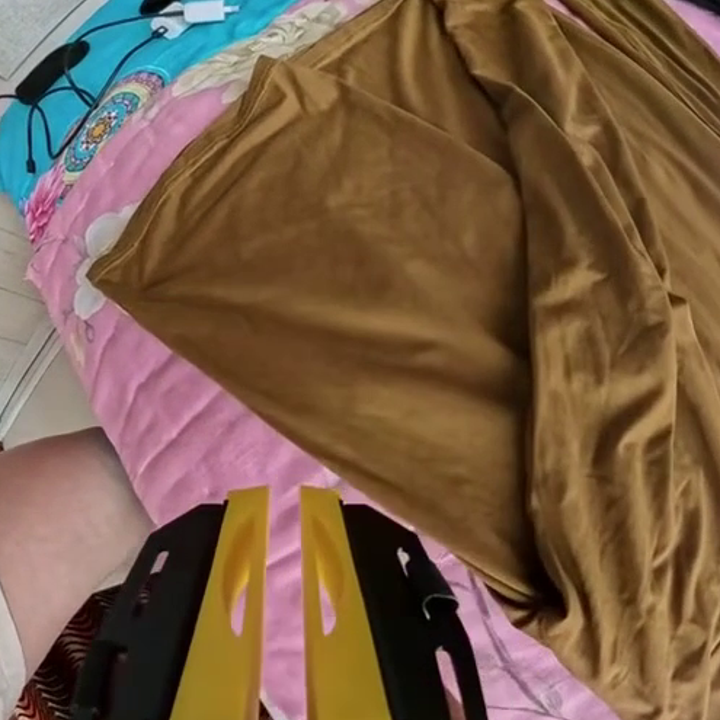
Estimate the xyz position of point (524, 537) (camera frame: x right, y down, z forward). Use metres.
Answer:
(0.088, 0.084, 0.192)

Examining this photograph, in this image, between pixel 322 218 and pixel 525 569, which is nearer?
pixel 525 569

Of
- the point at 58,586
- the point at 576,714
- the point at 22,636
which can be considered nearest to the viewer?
the point at 576,714

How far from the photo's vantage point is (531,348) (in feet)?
0.67

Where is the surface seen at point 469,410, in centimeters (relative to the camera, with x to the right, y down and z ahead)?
(5.8, 2.5, 21.7)

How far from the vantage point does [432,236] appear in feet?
0.82

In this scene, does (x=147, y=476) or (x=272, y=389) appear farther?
(x=147, y=476)

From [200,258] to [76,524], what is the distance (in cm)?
26.3

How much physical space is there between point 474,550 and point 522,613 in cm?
4.3

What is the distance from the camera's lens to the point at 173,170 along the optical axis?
32.3 cm

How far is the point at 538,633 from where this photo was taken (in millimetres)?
170

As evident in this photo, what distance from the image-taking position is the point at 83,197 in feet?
1.25

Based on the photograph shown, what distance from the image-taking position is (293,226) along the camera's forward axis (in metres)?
0.28

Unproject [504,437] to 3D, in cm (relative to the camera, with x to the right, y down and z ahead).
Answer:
(7.6, 3.6, 20.8)

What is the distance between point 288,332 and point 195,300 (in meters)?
0.08

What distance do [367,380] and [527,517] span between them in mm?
113

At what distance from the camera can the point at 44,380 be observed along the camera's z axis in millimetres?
1230

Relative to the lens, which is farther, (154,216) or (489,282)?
(154,216)

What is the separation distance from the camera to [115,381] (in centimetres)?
31.5

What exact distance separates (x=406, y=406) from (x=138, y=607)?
0.18 meters

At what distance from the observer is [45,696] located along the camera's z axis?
296 millimetres

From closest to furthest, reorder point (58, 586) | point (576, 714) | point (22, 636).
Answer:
point (576, 714)
point (22, 636)
point (58, 586)

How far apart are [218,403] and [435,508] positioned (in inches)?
6.44
